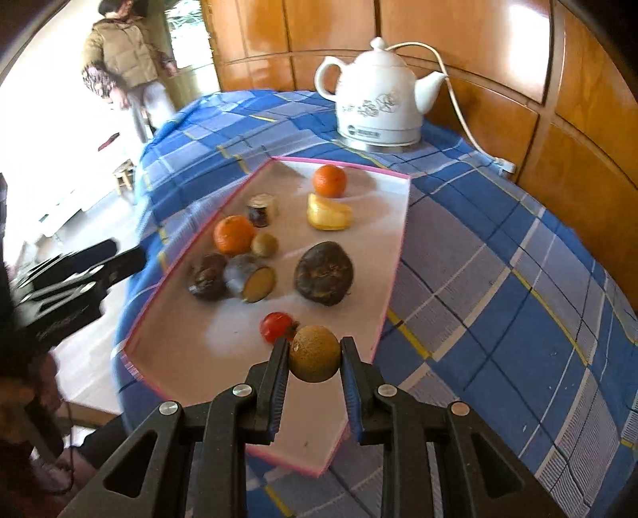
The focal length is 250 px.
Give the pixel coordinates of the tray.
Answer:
(399, 223)

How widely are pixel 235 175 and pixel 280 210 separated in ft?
0.433

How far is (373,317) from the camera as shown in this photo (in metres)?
0.189

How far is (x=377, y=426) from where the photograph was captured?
0.214 ft

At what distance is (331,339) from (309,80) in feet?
2.714

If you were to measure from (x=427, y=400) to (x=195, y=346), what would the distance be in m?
0.190

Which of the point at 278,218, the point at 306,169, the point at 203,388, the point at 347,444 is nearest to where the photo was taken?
the point at 347,444

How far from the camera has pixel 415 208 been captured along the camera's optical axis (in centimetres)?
26.1

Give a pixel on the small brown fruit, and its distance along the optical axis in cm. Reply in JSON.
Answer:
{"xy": [315, 354], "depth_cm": 10.5}

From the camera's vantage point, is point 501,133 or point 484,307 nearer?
point 484,307

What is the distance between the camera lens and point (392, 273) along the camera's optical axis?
0.178m

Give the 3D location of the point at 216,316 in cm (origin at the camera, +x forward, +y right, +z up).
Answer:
(20.1, -8.5, -3.4)

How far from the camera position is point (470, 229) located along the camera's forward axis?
240 mm

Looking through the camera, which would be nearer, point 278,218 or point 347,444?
point 347,444

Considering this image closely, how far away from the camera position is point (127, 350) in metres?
0.161

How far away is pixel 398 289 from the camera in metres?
0.206

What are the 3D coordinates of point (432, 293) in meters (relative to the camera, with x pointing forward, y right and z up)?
(0.202, 0.106, -0.014)

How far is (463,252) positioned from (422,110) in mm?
241

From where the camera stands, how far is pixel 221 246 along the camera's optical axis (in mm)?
219
